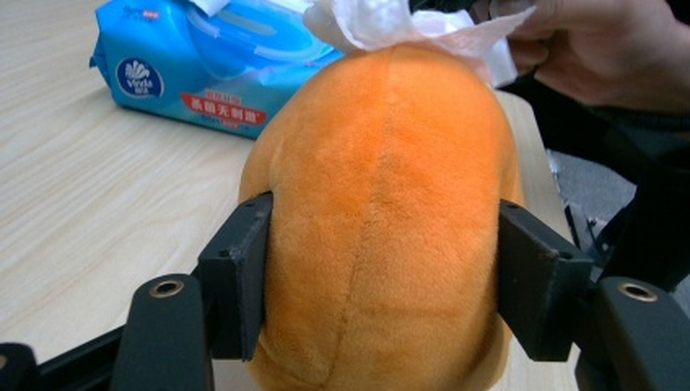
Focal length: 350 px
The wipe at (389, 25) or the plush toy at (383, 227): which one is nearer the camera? The plush toy
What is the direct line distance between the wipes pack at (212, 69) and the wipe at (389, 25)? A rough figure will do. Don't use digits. Seven inches
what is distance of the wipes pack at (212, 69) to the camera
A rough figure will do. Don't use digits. Nine inches
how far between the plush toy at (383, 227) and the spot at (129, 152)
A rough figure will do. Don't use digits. Nine inches
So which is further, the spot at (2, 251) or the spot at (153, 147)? The spot at (153, 147)
